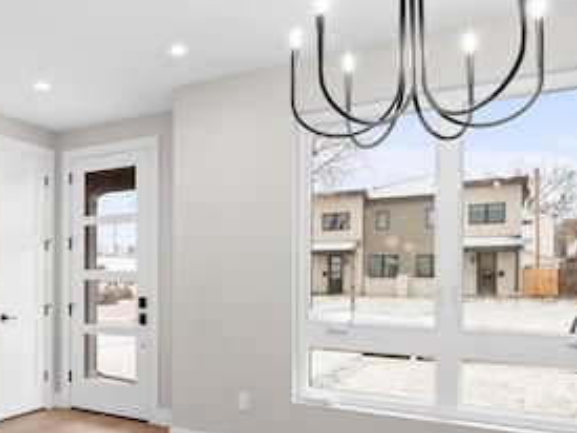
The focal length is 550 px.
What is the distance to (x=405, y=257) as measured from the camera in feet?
12.2

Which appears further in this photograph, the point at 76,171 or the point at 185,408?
the point at 76,171

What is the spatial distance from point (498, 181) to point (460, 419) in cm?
138

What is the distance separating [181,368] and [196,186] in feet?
4.49

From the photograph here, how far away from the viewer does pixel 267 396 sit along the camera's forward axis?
3.75 metres

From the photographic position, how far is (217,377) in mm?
3888

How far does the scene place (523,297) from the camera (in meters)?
3.50

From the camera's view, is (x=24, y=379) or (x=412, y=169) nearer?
(x=412, y=169)

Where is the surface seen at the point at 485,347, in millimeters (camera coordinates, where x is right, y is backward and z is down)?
(1058, -3489, 771)

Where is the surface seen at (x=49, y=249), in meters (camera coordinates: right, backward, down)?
(-2.30, -4.93, 0.30)

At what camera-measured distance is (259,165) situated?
3933 mm

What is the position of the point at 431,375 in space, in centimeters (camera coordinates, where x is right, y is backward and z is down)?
(81, -359, 97)

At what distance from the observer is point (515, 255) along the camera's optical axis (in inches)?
140

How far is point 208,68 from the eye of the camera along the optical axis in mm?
3899

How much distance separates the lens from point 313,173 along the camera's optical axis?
3.93m

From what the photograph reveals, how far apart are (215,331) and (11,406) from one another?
2.10 meters

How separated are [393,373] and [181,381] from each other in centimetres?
146

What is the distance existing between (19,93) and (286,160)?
2111 millimetres

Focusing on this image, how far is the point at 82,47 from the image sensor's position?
11.0ft

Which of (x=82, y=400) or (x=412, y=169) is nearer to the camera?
(x=412, y=169)

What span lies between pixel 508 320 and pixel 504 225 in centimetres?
54
